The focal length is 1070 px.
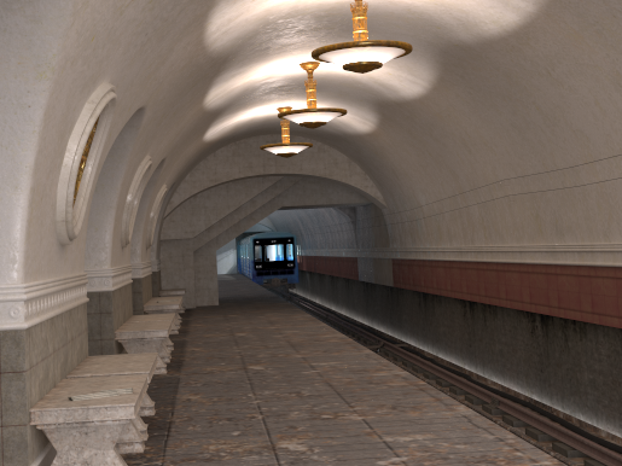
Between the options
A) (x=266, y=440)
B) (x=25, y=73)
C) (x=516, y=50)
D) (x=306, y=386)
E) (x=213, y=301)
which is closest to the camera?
(x=25, y=73)

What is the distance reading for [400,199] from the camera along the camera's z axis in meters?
23.3

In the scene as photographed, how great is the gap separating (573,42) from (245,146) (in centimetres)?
1496

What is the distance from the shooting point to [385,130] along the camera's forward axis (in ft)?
64.8

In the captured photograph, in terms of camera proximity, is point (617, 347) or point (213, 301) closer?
point (617, 347)

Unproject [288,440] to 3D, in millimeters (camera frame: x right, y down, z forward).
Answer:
(-167, 1465, 7736)

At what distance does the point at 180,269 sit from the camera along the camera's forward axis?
26.3 m

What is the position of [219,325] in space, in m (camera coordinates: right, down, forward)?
(-1.69, 1.69, 19.81)

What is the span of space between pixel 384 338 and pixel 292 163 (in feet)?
16.3

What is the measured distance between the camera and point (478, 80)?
13.5m

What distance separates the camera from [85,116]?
24.0ft

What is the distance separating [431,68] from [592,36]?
4276mm

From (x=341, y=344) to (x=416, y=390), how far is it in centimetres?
491

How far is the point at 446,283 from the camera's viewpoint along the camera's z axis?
20.4 meters

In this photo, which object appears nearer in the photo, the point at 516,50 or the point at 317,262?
the point at 516,50

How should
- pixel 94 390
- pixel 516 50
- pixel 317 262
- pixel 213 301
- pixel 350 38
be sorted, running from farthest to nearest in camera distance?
pixel 317 262 > pixel 213 301 > pixel 350 38 > pixel 516 50 > pixel 94 390

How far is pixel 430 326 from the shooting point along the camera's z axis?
22534 mm

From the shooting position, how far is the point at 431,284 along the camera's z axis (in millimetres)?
21687

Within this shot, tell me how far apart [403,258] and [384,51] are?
14.3 meters

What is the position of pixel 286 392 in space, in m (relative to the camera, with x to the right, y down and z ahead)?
(-0.23, 1.50, 10.22)

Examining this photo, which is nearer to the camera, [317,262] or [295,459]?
[295,459]

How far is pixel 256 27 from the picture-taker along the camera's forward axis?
1172 centimetres

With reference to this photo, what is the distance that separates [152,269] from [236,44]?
1258cm
